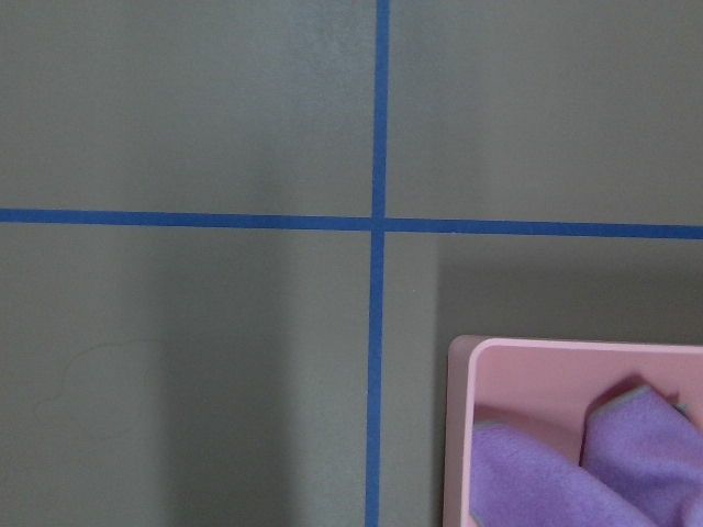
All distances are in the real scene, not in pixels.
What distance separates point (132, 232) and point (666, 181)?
1.317 feet

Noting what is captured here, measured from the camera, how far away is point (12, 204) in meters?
0.38

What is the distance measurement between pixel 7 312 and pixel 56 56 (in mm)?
195

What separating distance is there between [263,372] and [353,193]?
0.15 m

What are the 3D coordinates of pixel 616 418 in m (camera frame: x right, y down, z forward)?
(0.185, 0.110, 0.355)

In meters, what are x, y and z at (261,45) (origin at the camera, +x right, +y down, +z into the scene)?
(-0.068, -0.163, 0.383)

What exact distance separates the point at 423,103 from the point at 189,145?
7.01 inches

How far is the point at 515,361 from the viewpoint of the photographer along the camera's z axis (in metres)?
0.37

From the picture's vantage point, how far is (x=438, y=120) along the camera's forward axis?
38.2 centimetres

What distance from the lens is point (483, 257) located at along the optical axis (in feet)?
1.24

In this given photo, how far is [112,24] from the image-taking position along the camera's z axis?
1.254 feet

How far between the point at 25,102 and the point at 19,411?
22.9cm

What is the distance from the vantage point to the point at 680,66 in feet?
1.26

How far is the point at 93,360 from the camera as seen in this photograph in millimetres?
373

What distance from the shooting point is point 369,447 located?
0.37 meters

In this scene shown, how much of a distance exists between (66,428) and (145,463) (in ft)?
0.21

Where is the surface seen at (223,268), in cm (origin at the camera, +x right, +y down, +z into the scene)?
(-9.6, 0.5, 37.6)

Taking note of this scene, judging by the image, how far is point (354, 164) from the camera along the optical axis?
0.38m
